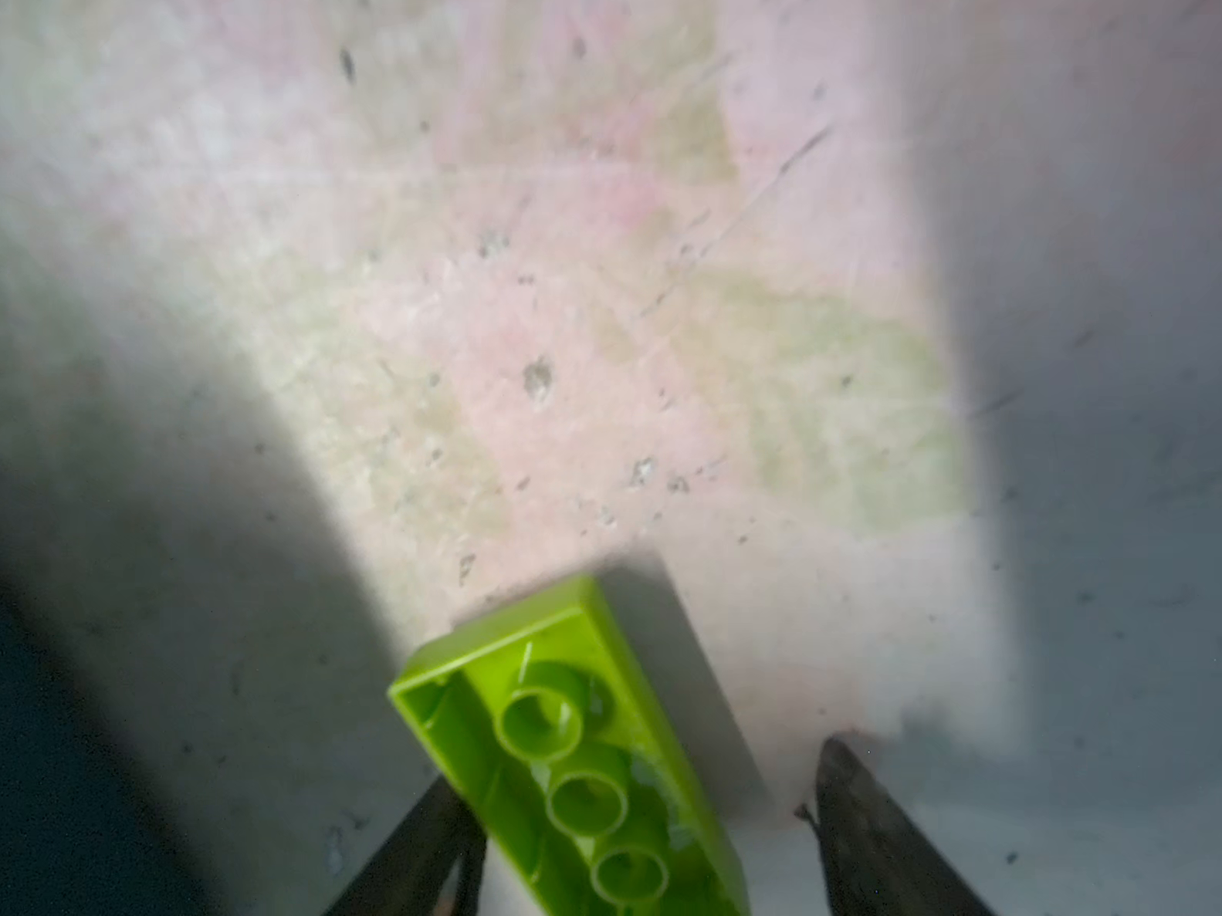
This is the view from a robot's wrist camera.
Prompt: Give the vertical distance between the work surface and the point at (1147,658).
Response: Approximately 0 millimeters

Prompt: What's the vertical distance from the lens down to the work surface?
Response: Approximately 74 millimeters

